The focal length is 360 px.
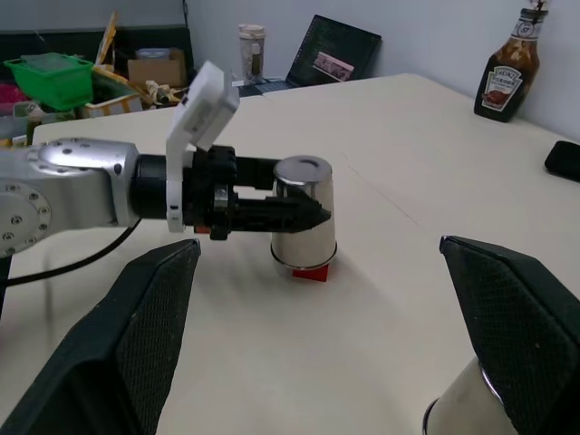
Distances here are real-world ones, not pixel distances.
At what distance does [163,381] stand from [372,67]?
1.15m

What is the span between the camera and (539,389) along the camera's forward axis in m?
0.06

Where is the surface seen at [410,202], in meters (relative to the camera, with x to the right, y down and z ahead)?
(0.154, -0.019, 0.439)

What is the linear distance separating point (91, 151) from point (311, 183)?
15.6cm

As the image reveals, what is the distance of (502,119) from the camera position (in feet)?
2.16

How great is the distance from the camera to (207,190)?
0.25 m

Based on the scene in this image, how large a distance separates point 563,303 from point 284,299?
257 millimetres

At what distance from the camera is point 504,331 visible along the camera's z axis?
0.242 ft

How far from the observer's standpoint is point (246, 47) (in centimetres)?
122.0

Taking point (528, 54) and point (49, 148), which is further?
point (528, 54)

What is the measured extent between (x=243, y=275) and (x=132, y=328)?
10.58 inches

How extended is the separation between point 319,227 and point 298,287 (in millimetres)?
61

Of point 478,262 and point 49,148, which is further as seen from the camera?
point 49,148

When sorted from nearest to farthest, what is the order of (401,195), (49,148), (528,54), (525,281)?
1. (525,281)
2. (49,148)
3. (401,195)
4. (528,54)

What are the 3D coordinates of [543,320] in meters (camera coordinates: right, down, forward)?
(0.045, 0.018, 0.062)

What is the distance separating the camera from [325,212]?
0.909 ft

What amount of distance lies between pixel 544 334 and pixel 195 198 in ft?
0.72

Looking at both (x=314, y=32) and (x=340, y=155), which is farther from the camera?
(x=314, y=32)

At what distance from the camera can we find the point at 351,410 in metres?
0.24

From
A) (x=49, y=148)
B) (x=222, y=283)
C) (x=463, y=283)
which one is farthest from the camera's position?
(x=222, y=283)

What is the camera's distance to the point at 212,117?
216 millimetres

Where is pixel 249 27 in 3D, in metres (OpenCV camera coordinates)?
(-0.123, -0.644, 1.196)

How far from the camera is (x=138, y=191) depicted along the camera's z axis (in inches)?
9.81
